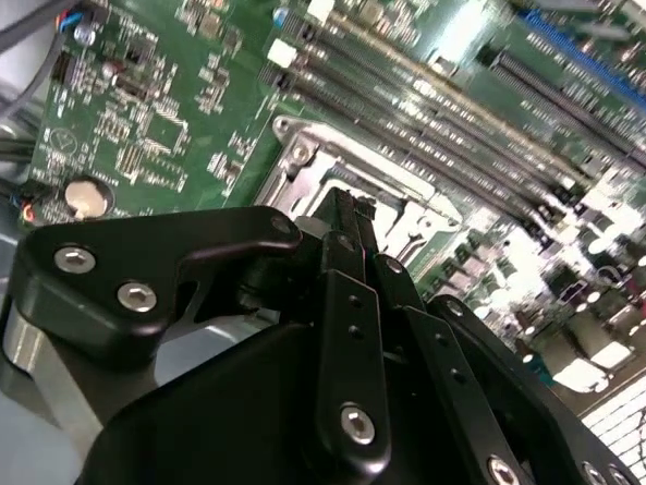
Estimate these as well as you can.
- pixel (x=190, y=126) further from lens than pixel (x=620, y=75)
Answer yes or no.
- yes
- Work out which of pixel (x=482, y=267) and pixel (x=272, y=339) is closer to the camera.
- pixel (x=272, y=339)
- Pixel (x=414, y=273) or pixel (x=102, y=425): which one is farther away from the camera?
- pixel (x=414, y=273)
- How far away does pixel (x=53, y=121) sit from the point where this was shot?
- 19.0 cm
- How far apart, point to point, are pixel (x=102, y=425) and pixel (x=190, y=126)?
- 15.4 cm
